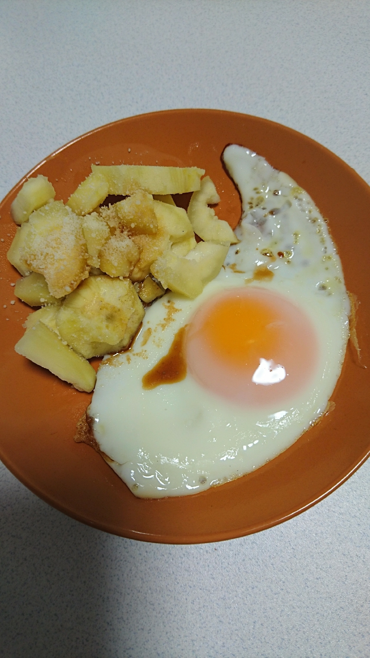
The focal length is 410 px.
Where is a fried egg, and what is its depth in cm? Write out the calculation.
Pixel: (231, 350)
Opposite edges: (144, 497), (315, 208)
Apparent size = √((315 − 144)² + (497 − 208)²) = 336 px
Physical size ≈ 11.3 cm
Depth = focal length × physical size / apparent size = 410 × 11.3 / 336 = 13.8 cm
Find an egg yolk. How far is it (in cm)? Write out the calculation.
Pixel: (252, 346)
Opposite edges: (187, 333), (315, 360)
Apparent size = √((315 − 187)² + (360 − 333)²) = 131 px
Physical size ≈ 4.4 cm
Depth = focal length × physical size / apparent size = 410 × 4.4 / 131 = 13.8 cm
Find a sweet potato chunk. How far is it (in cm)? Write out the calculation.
Pixel: (56, 247)
Opposite edges: (48, 203), (65, 294)
Apparent size = √((65 − 48)² + (294 − 203)²) = 93 px
Physical size ≈ 2.8 cm
Depth = focal length × physical size / apparent size = 410 × 2.8 / 93 = 12.3 cm
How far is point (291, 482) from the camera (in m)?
0.126
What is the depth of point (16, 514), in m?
0.140
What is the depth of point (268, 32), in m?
0.194
